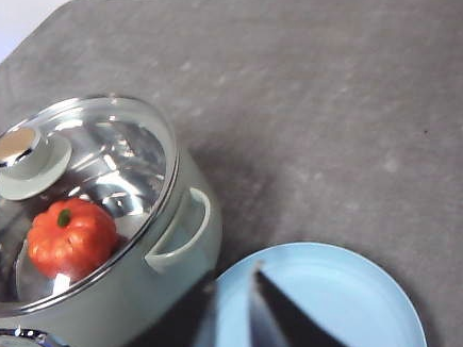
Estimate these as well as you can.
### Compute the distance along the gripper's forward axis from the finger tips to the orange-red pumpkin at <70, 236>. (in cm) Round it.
about 27 cm

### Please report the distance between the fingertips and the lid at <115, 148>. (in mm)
about 398 mm

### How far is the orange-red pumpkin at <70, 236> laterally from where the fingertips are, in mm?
left 144 mm

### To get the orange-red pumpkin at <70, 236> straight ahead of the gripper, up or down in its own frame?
down

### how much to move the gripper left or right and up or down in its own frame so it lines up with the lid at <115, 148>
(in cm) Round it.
left 12 cm, down 7 cm

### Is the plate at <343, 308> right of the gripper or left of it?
right

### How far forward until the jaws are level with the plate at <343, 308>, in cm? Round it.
about 24 cm

